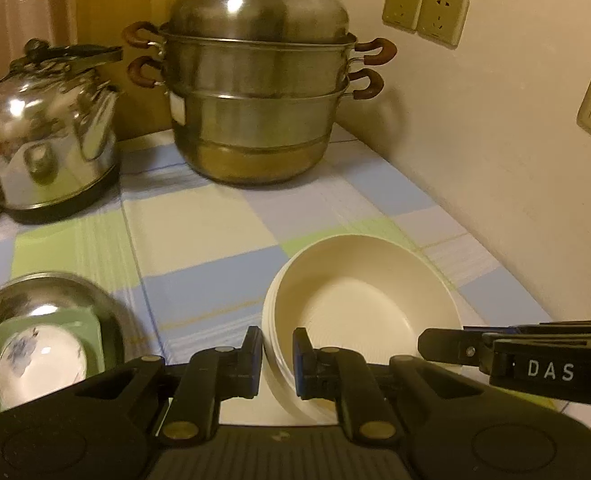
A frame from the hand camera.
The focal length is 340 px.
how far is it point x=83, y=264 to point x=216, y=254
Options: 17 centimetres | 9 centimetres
17 centimetres
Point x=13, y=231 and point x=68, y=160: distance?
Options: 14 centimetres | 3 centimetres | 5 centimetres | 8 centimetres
14 centimetres
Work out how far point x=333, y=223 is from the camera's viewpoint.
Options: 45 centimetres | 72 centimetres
45 centimetres
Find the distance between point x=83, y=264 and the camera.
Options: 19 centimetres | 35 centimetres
35 centimetres
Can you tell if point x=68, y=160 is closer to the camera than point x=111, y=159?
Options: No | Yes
Yes
